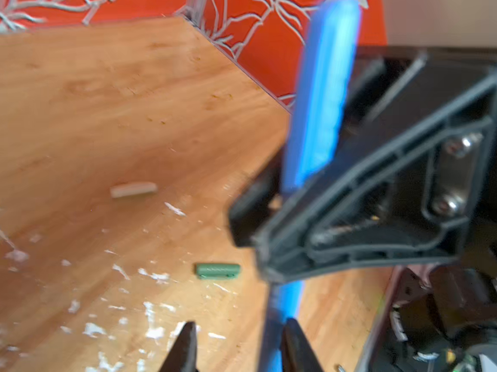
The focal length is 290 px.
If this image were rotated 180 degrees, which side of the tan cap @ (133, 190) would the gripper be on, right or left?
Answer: left
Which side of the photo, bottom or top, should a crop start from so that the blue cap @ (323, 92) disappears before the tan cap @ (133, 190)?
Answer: top
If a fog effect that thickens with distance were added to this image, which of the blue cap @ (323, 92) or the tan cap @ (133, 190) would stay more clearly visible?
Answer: the blue cap
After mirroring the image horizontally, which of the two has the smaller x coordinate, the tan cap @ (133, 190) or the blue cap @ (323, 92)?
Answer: the blue cap
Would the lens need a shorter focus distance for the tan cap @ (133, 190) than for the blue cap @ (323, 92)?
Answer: no
